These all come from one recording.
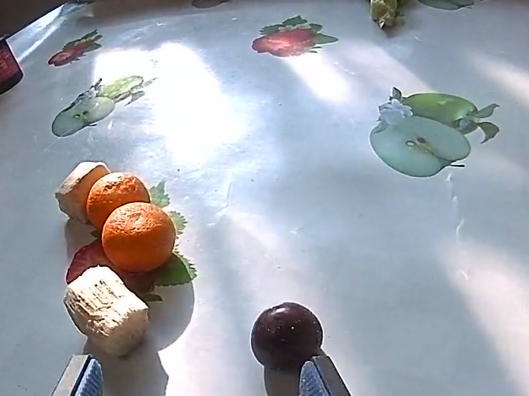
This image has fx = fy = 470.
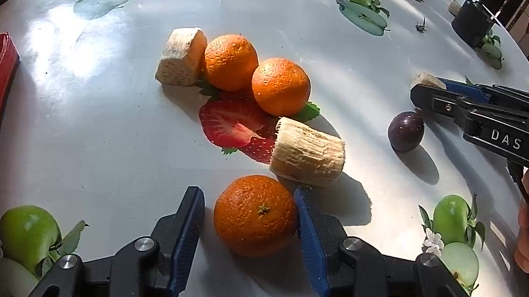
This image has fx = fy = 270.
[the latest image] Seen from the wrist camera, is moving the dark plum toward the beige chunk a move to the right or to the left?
Left

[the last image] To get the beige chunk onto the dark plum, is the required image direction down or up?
Down

